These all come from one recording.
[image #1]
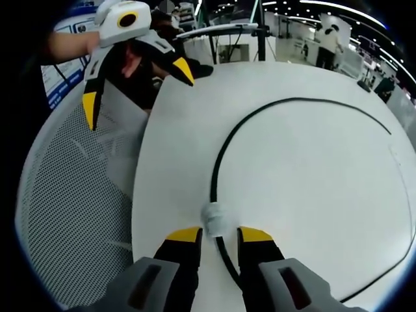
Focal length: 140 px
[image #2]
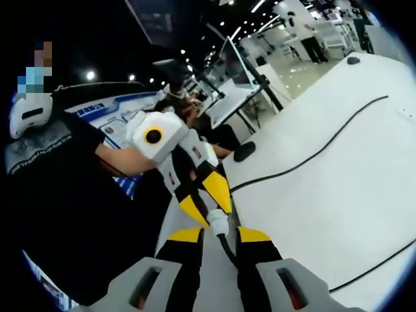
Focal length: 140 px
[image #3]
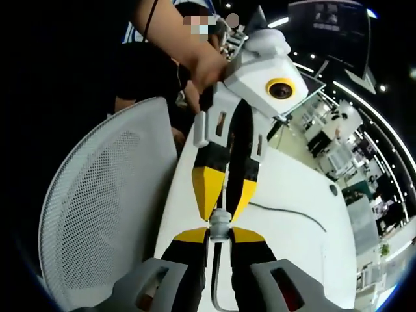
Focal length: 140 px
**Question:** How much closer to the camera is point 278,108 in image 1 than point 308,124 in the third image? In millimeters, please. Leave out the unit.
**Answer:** 3288

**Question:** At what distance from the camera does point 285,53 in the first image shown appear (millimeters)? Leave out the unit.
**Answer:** 2784

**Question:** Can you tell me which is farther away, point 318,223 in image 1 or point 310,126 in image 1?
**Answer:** point 310,126 in image 1

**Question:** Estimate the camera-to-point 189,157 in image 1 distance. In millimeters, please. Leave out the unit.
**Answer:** 181

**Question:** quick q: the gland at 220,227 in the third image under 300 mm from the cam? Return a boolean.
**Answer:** true

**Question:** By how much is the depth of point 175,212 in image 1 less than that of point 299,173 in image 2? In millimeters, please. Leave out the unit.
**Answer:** 151

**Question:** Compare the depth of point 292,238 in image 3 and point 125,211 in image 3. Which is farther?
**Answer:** point 292,238 in image 3

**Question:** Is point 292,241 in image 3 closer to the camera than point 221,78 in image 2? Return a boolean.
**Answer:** true

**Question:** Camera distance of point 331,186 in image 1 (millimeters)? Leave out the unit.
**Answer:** 127

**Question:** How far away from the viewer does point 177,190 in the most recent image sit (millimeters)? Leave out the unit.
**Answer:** 301

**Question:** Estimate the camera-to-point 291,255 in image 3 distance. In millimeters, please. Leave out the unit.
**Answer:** 289

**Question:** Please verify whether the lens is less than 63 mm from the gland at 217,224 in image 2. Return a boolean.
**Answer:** false

